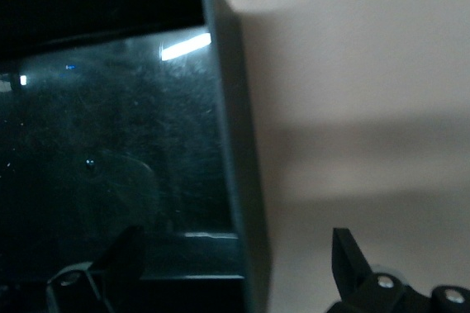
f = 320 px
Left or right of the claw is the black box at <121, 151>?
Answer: left
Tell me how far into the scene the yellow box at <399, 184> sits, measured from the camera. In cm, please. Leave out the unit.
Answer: Not in the image
